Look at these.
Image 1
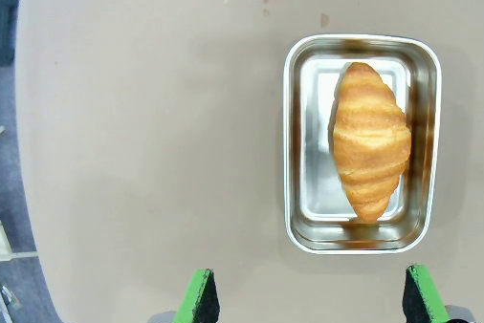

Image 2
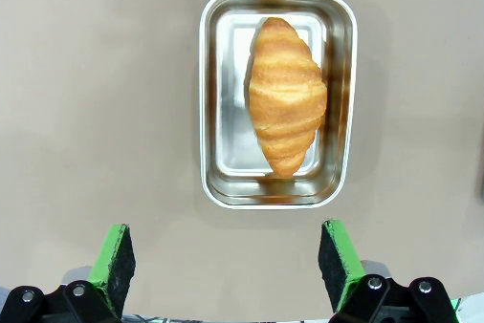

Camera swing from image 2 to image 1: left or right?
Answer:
Left.
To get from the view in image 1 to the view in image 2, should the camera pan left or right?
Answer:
Right.
